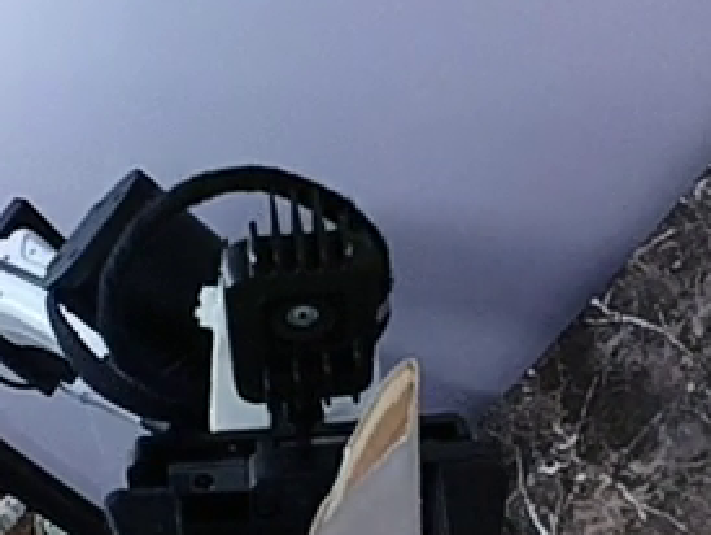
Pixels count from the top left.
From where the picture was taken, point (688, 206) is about 0.747 m away.
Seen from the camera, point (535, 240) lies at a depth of 0.799 m.
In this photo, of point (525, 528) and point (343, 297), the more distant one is point (525, 528).
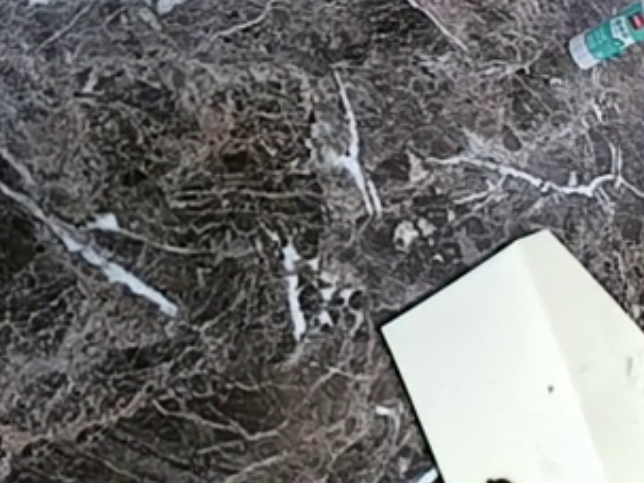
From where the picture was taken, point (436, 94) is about 0.380 m away.
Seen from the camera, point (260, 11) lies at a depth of 0.324 m.
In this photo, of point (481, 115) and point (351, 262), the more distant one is point (481, 115).
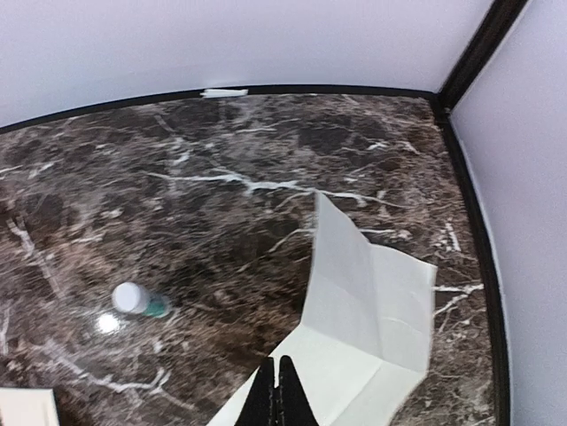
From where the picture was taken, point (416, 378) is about 0.275 m away.
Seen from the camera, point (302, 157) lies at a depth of 0.369 m.
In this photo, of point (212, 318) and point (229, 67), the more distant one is point (229, 67).
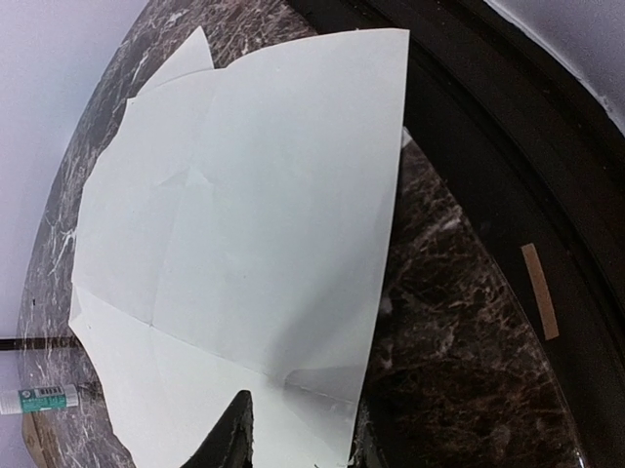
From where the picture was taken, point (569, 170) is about 0.070 m away.
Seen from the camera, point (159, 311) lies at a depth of 0.158 m.
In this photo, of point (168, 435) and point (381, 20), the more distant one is point (168, 435).
